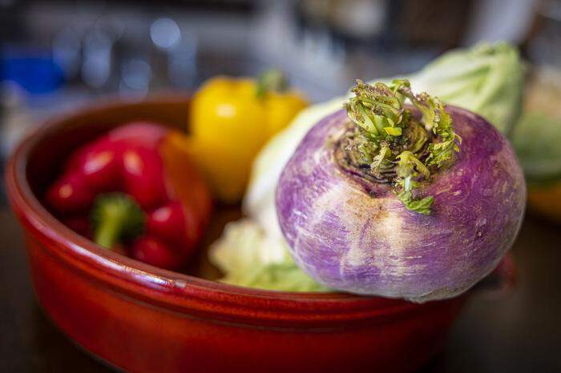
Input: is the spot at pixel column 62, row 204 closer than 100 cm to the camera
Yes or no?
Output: yes
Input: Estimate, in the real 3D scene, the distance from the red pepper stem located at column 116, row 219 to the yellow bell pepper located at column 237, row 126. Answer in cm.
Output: 12.5 cm or so.
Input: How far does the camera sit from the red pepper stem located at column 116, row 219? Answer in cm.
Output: That's 46.1 cm.
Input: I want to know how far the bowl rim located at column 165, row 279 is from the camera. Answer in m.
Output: It's 0.362 m away.
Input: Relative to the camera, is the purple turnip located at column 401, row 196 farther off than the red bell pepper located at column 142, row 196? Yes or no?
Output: no
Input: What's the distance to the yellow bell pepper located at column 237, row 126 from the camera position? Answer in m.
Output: Roughly 0.554 m.
